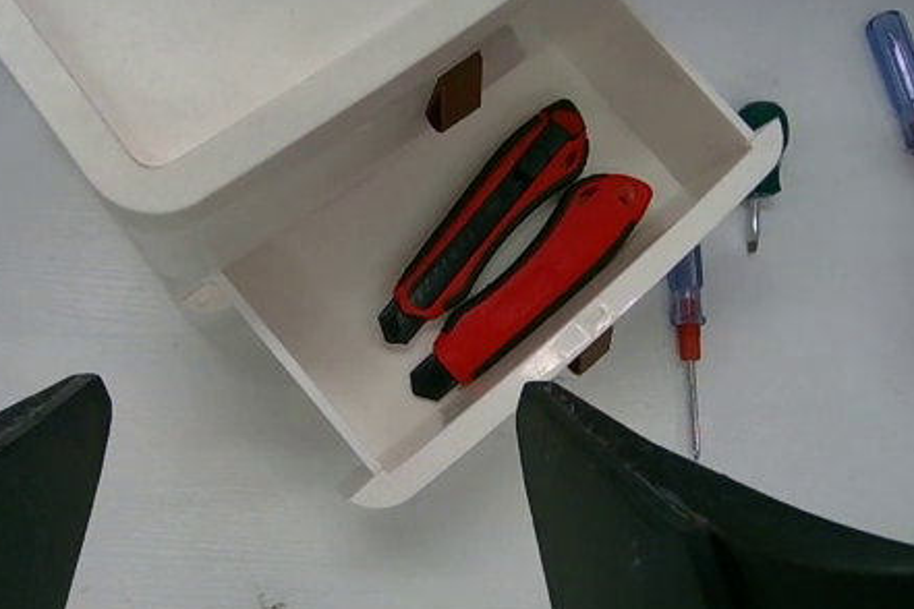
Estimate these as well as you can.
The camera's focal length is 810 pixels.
Q: Would cropping away the left half of the photo leave the part of the white box at (233, 25) in it?
A: no
Q: As a diptych made by cutting this image in two, which panel shows the part of the white box at (233, 25), right or left?
A: left
